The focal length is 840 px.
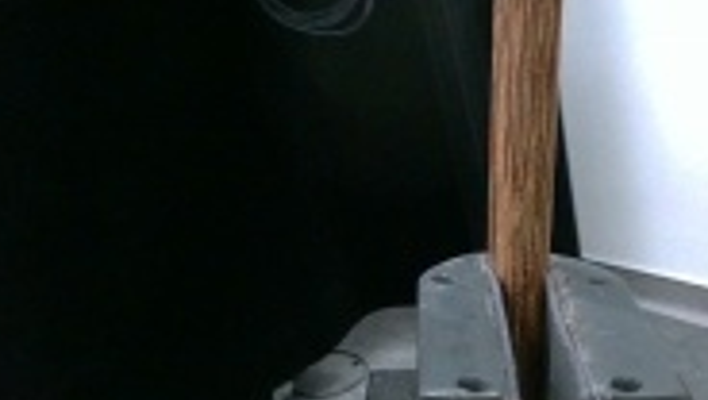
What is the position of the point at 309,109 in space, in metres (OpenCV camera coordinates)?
(-0.080, -0.174, 1.677)

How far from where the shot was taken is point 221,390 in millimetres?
1694

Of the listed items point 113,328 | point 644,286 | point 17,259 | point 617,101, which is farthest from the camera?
point 644,286

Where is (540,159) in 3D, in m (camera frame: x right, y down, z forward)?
(0.021, -0.004, 0.093)

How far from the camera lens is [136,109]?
58.09 inches

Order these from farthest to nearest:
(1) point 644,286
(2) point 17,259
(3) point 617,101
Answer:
1. (1) point 644,286
2. (3) point 617,101
3. (2) point 17,259

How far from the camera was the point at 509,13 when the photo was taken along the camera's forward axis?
0.092 metres

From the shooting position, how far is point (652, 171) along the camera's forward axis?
5.768ft

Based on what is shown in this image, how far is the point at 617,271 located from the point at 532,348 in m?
1.959

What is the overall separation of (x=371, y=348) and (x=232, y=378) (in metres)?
0.417

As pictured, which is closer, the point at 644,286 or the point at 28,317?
the point at 28,317

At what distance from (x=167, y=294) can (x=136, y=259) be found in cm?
9.5

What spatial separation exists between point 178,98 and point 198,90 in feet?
0.122

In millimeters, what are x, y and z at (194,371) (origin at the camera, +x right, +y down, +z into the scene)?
(-306, 336, 1649)

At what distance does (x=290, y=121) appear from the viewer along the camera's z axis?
5.436 ft

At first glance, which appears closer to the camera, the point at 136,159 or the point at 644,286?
the point at 136,159

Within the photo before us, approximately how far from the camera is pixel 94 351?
152.0cm

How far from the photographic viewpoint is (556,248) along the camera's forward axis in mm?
1697

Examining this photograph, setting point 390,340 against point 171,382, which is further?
point 390,340

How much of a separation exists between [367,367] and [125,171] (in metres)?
0.752

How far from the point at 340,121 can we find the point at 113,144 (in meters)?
0.459

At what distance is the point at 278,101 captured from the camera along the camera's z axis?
1632 mm

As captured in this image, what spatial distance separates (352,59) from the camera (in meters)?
1.704
